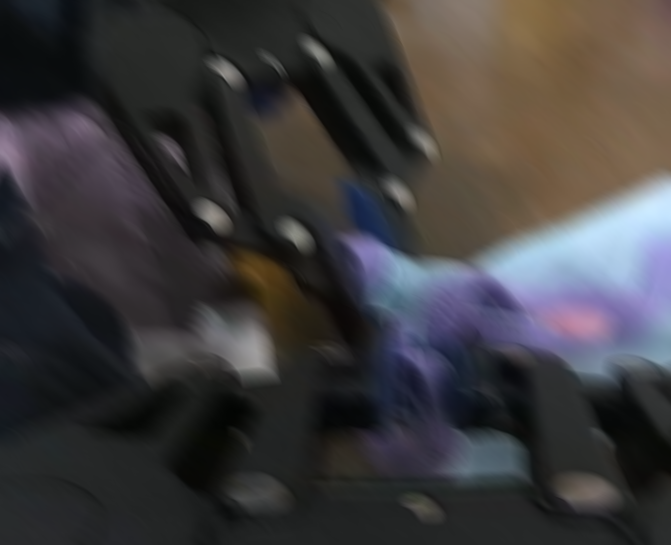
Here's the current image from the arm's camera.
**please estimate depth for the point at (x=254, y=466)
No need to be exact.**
Approx. 7 cm.

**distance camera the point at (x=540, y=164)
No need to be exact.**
Approx. 29 cm.

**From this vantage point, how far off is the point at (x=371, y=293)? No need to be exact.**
Approx. 17 cm.

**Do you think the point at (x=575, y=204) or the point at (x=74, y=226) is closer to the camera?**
The point at (x=575, y=204).

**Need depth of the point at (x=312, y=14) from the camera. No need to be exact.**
Approx. 20 cm.

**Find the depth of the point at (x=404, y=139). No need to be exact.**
Approx. 20 cm.

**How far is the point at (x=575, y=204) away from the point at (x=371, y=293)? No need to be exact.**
Approx. 15 cm.

